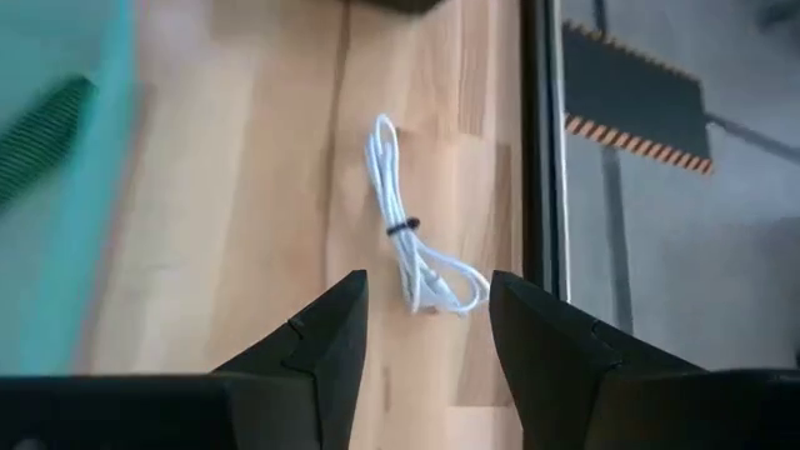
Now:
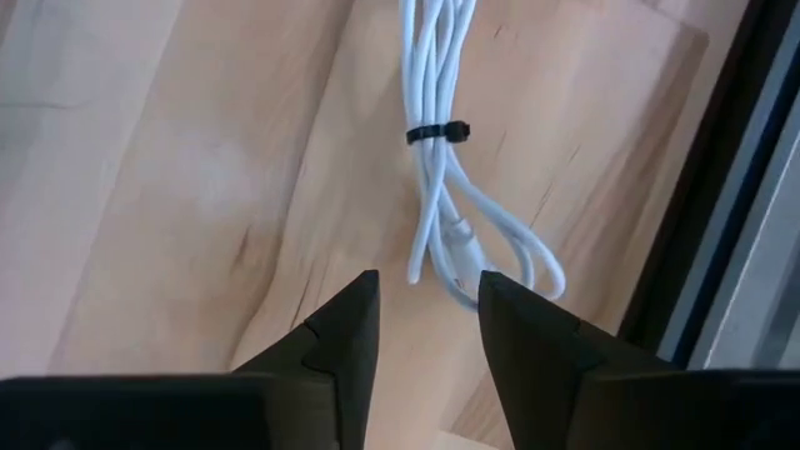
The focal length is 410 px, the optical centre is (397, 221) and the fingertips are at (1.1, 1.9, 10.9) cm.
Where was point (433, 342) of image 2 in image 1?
[430, 349]
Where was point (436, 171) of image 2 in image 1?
[411, 246]
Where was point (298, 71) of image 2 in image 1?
[311, 206]
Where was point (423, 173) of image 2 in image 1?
[402, 250]
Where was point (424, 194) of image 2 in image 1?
[407, 261]
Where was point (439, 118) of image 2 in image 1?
[402, 217]
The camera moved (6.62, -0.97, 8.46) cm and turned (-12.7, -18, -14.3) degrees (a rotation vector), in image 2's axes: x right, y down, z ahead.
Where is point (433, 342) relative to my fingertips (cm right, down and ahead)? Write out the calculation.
Same point in image 1: (430, 349)
Lens distortion: small
With the camera's turn undone = (430, 349) rotated by (12.7, 18, 14.3) degrees = (539, 280)
Parallax in x = 539 - 433 = 106 px
Pixels from centre = 539 - 397 = 142 px
Depth = (focal length * move right - pixels from centre * move ahead) / parallax = (410 * 6.62 - 142 * 8.46) / 106 = (2714.2 - 1201.32) / 106 = 1512.88 / 106 = 14.3 cm
Right of the camera = (x - centre x) * depth / focal length = (433 - 397) * 14.3 / 410 = 1.3 cm
Down from the camera = (y - centre y) * depth / focal length = (342 - 221) * 14.3 / 410 = 4.2 cm
From the fingertips = (right, down, depth) - fingertips = (1.3, 4.2, 14.3) - (1.1, 1.9, 10.9) = (0.2, 2.3, 3.4) cm
Is that point where the fingertips would close? no
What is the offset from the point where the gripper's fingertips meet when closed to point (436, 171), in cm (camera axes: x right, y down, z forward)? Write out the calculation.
Same point in image 1: (411, 246)
Lens distortion: small
With the camera's turn undone = (411, 246) rotated by (12.7, 18, 14.3) degrees = (550, 173)
Parallax in x = 550 - 436 = 114 px
Pixels from centre = 550 - 397 = 153 px
Depth = (focal length * move right - pixels from centre * move ahead) / parallax = (410 * 6.62 - 153 * 8.46) / 114 = (2714.2 - 1294.38) / 114 = 1419.82 / 114 = 12.5 cm
Right of the camera = (x - centre x) * depth / focal length = (436 - 397) * 12.5 / 410 = 1.2 cm
Down from the camera = (y - centre y) * depth / focal length = (171 - 221) * 12.5 / 410 = -1.5 cm
From the fingertips = (right, down, depth) - fingertips = (1.2, -1.5, 12.5) - (1.1, 1.9, 10.9) = (0.1, -3.4, 1.6) cm
Is that point where the fingertips would close? no
